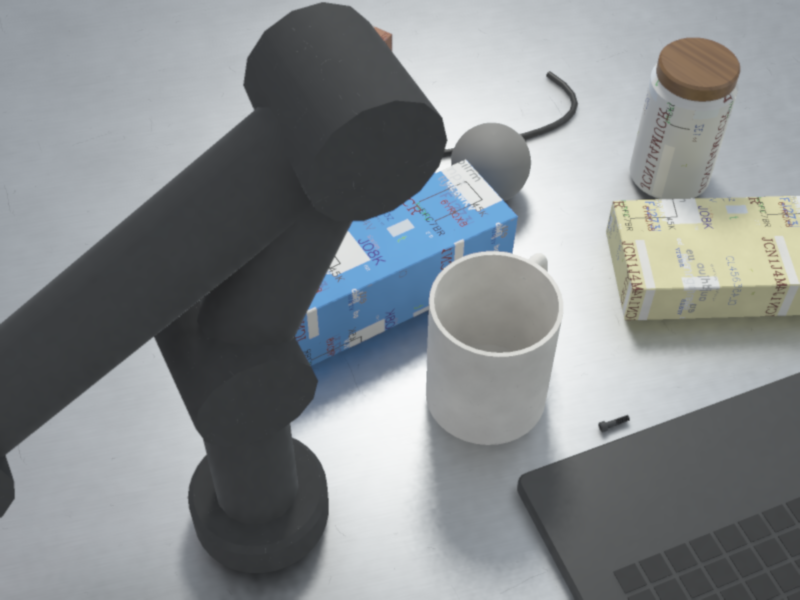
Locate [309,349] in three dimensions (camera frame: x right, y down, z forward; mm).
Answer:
(-67, 36, 828)

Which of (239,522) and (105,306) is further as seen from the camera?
(239,522)

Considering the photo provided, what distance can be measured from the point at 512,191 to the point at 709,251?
16.4 cm

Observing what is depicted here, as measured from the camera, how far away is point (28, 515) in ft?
2.52

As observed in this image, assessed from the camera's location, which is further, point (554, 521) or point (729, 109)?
point (729, 109)

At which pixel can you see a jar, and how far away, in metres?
[684,118], 0.876 metres

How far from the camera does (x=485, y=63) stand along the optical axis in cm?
106.4

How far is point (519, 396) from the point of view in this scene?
761 millimetres

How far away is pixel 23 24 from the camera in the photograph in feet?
3.59

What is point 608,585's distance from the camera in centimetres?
72.5

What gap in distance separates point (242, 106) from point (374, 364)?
31.2 cm

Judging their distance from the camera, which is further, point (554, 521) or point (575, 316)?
point (575, 316)

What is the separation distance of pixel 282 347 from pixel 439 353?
7.26 inches

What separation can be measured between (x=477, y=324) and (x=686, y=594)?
0.788 feet

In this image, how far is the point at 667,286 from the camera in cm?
84.6

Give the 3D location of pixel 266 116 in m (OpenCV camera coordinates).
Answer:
(-0.061, -0.084, 0.515)

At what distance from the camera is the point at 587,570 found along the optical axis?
73.2 cm

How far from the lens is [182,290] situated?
1.766 ft

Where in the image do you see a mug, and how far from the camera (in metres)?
(495, 321), 0.831 metres
